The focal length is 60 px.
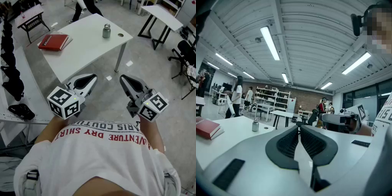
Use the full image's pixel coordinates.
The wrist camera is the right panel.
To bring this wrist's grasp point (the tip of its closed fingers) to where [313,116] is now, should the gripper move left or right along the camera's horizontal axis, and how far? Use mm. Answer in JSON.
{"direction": "right", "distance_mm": 666}

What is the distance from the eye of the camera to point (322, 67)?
7.112ft

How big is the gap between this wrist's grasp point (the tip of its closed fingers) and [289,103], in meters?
4.302

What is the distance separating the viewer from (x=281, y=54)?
1937mm

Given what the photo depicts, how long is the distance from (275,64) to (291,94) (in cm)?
277.3

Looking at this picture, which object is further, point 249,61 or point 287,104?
point 287,104

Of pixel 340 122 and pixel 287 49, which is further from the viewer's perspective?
pixel 287 49

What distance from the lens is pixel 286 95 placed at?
465.6 cm

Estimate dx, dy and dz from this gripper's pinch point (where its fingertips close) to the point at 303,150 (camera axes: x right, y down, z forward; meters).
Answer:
(0.215, 1.335, 1.073)

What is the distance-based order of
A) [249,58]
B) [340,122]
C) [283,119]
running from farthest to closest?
[283,119] > [249,58] > [340,122]

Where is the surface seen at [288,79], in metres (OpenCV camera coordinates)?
(-0.426, -1.397, 4.232)

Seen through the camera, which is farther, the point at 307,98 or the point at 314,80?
the point at 307,98

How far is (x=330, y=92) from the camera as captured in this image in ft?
15.165

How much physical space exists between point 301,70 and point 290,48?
1.344 m

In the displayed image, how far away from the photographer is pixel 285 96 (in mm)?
4512

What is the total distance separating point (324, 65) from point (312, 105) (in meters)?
3.396

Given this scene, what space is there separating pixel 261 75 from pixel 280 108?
3144mm

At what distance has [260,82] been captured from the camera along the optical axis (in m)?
4.988

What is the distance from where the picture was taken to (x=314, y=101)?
477.7cm

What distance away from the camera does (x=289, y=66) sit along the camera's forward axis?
2.511 m

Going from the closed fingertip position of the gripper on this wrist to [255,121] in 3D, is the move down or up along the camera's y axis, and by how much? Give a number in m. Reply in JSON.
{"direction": "down", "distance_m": 0.184}

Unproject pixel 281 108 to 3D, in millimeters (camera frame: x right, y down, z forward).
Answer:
(-922, 774, 4348)

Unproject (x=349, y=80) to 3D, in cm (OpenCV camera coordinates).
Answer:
(303.8, -97.7, 235.4)

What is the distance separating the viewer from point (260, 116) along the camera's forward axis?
277.1 centimetres

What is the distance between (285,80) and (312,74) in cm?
165.0

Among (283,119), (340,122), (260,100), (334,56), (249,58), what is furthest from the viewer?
(260,100)

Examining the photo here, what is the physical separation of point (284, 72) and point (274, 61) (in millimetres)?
963
